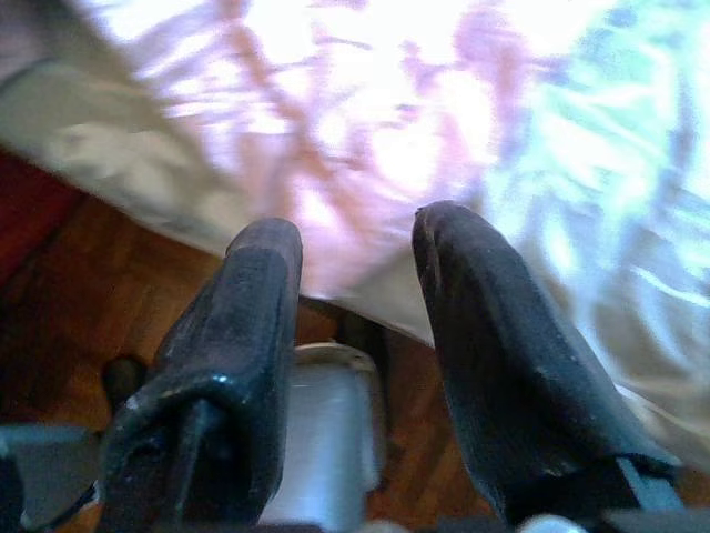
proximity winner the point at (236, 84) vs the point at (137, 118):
The point at (236, 84)
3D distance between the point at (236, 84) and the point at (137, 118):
79 mm
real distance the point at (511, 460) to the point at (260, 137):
197 mm
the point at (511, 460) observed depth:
62 mm
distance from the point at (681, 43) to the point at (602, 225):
103 mm
